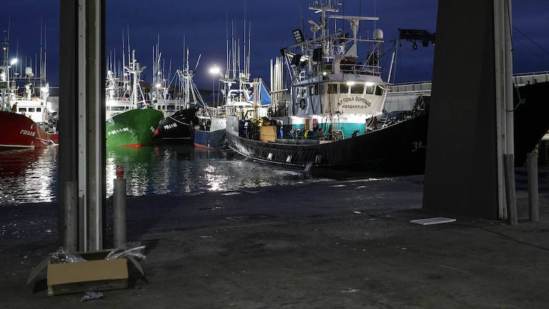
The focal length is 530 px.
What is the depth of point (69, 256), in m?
4.270
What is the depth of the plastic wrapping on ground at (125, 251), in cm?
464.3
